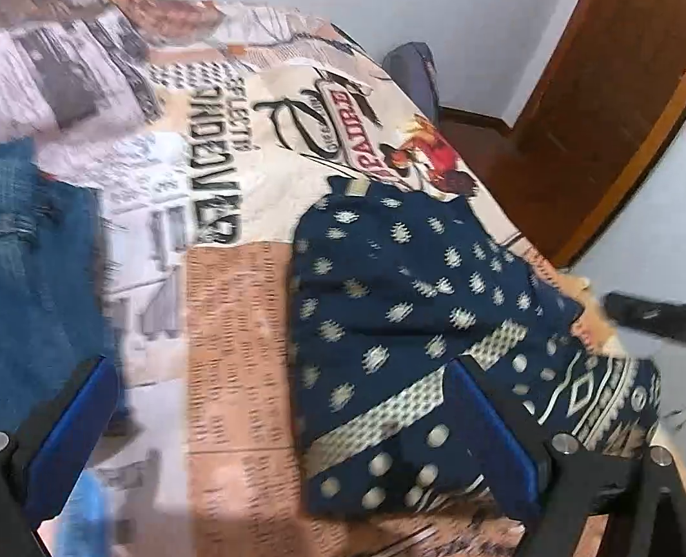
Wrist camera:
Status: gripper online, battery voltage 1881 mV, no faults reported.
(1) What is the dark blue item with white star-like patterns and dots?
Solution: It is a piece of patterned fabric, probably a folded garment.
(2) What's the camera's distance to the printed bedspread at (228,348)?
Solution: approx. 24.3 cm
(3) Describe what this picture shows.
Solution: A gripper's jaws reach over a bed with a printed cover, where a patterned navy cloth and some blue denim are lying, with a brown wooden door in the background.
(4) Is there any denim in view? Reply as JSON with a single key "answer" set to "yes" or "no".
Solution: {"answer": "yes"}
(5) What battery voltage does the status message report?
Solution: The reported battery voltage is 1881 mV.
